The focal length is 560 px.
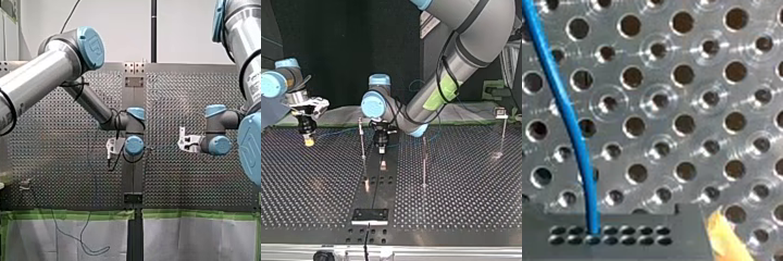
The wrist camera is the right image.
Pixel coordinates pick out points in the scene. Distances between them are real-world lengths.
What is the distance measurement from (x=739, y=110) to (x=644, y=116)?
0.124ft

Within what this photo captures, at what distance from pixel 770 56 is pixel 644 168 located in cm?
6.7

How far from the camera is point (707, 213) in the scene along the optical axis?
0.778 ft

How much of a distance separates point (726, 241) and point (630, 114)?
10.9 cm

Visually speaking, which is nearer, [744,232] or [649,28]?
[649,28]

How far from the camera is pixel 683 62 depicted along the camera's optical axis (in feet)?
0.727

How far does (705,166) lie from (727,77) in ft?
0.122

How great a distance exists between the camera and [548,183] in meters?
0.234

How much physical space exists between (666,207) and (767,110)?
2.24 inches

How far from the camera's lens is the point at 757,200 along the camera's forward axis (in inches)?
9.32

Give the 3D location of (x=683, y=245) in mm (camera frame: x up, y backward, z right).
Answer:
(-23, -115, 6)

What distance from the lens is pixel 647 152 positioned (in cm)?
23.0

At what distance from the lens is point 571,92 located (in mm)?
223

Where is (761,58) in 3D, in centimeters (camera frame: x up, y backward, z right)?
(2.7, -22.2, 4.2)

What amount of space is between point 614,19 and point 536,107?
0.047 m

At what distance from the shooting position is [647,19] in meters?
0.217

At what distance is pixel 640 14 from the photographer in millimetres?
217

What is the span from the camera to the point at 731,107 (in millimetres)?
227

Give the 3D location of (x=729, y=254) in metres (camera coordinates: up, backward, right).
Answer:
(-0.026, -0.121, 0.016)

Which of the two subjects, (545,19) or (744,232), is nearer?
(545,19)
